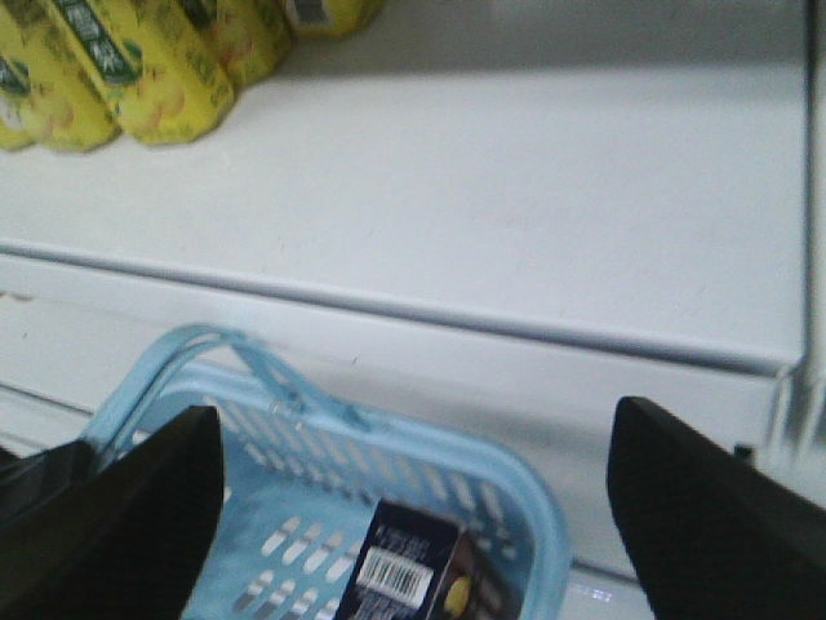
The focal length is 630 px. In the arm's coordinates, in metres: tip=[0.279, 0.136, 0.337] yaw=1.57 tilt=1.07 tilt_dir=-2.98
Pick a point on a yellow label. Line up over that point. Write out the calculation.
Yellow label: pixel (164, 89)
Spot straight below the gripper: (489, 567)
Error right in the image: about -0.159 m
Error up in the image: about 0.259 m
Image right, in the arm's axes = (cos(yaw), sin(yaw)) = (cos(1.57), sin(1.57)) = (0.001, 1.000)
Image up, in the arm's axes = (-sin(yaw), cos(yaw)) = (-1.000, 0.001)
Move = error right * image right + error up * image up = -0.159 * (0.001, 1.000) + 0.259 * (-1.000, 0.001) = (-0.259, -0.159) m
Target = tip + move = (0.279, 0.136) + (-0.259, -0.159) = (0.020, -0.023) m
Distance to move = sqrt((-0.259)^2 + (-0.159)^2) = 0.304 m
Lined up already (within 0.02 m)? 0.304 >= 0.02, so no
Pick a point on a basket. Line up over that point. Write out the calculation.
Basket: pixel (314, 457)
Spot straight below the gripper: (489, 567)
Error right in the image: about -0.137 m
Error up in the image: about 0.124 m
Image right, in the arm's axes = (cos(yaw), sin(yaw)) = (cos(1.57), sin(1.57)) = (0.001, 1.000)
Image up, in the arm's axes = (-sin(yaw), cos(yaw)) = (-1.000, 0.001)
Move = error right * image right + error up * image up = -0.137 * (0.001, 1.000) + 0.124 * (-1.000, 0.001) = (-0.124, -0.137) m
Target = tip + move = (0.279, 0.136) + (-0.124, -0.137) = (0.155, -0.001) m
Distance to move = sqrt((-0.124)^2 + (-0.137)^2) = 0.185 m
Lined up already (within 0.02 m)? 0.185 >= 0.02, so no
